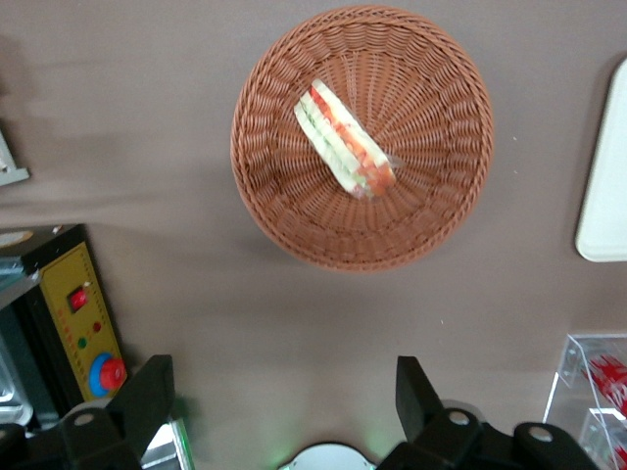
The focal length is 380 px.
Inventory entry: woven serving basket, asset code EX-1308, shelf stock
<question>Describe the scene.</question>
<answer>A round woven basket holding a wrapped sandwich sits on a grey-brown surface. A black device with a yellow control panel is at the left, a white flat object is at the right edge, and a clear container with red items is at the lower right. Black gripper parts reach in from the bottom.</answer>
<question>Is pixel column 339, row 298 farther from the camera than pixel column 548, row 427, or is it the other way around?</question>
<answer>Pixel column 339, row 298</answer>
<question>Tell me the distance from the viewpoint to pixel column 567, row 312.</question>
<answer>22.1 inches</answer>
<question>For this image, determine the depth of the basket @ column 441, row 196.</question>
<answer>18.5 inches</answer>
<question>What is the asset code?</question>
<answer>The asset code is EX-1308.</answer>
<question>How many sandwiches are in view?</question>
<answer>There is one sandwich.</answer>
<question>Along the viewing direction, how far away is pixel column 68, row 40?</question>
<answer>17.1 inches</answer>
